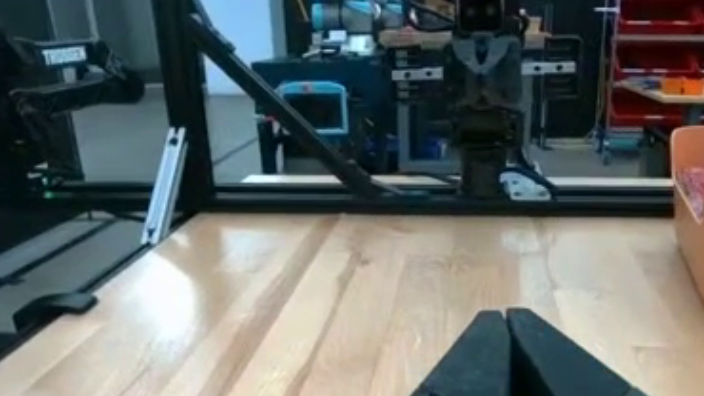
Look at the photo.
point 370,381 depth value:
41.7 centimetres
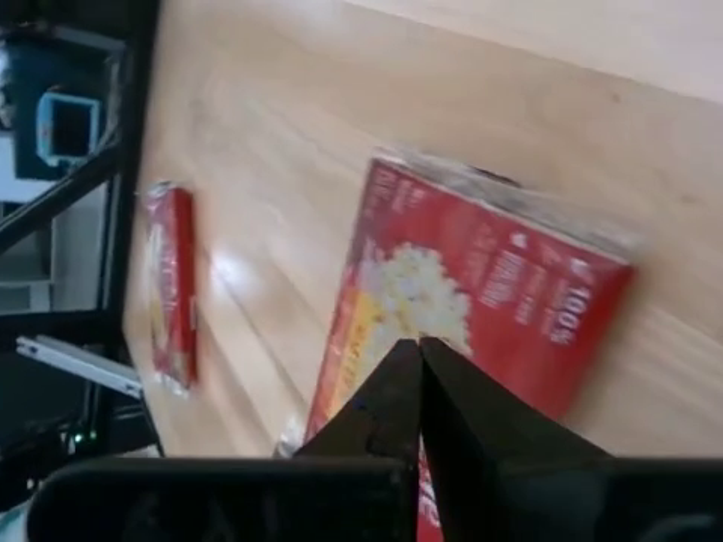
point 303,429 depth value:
26.1 centimetres
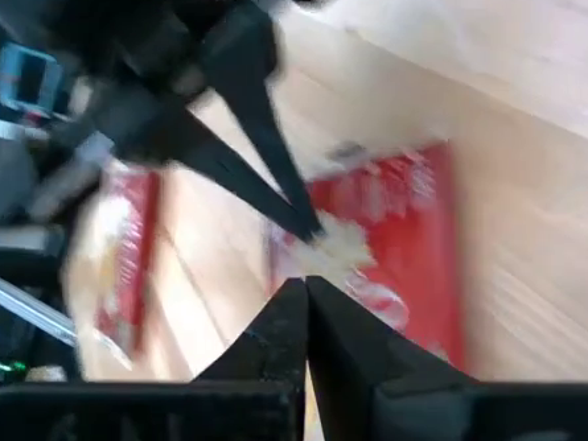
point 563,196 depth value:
14.4 centimetres
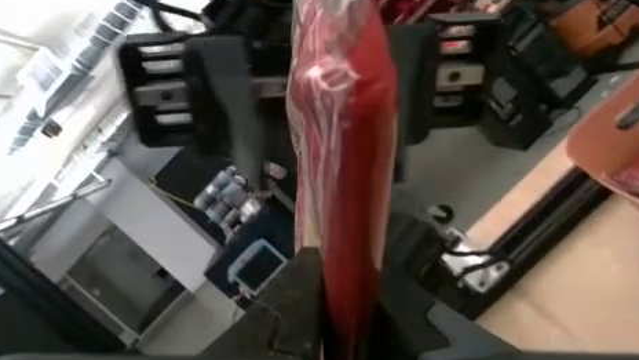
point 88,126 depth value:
411.2 centimetres
